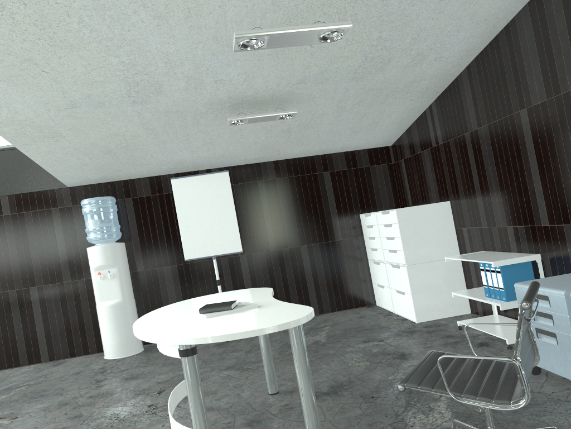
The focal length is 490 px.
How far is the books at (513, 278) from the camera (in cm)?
379.9
